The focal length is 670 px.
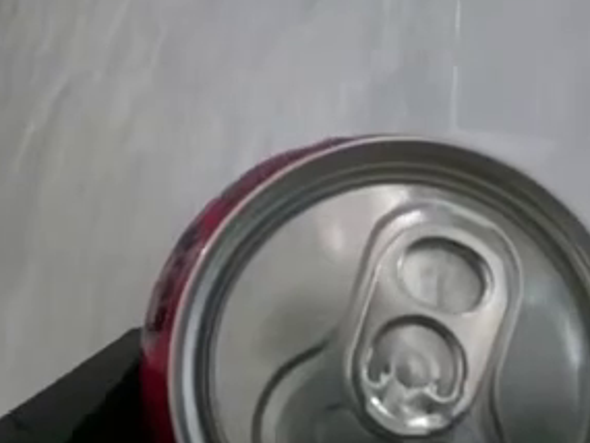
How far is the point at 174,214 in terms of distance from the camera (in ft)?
0.653

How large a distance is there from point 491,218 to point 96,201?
14.2cm

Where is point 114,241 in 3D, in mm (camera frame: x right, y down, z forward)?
(-51, 6, 196)

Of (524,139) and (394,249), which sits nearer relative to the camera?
(394,249)

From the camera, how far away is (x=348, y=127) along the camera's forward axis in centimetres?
20.8

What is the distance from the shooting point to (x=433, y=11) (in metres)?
0.217

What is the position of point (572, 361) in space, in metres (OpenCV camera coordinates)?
(0.033, 0.016, 0.079)

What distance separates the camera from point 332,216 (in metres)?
0.081

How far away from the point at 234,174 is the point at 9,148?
65 mm

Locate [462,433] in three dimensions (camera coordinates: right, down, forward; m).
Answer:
(0.019, 0.024, 0.077)

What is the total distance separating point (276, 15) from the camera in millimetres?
213

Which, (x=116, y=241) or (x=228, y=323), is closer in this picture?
(x=228, y=323)

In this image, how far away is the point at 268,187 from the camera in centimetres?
8.0

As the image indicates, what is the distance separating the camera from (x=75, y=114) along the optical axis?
20.2 centimetres

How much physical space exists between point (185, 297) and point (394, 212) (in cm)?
2.6

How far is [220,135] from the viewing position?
0.204 metres

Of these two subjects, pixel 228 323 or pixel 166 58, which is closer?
pixel 228 323

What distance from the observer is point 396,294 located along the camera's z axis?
79mm
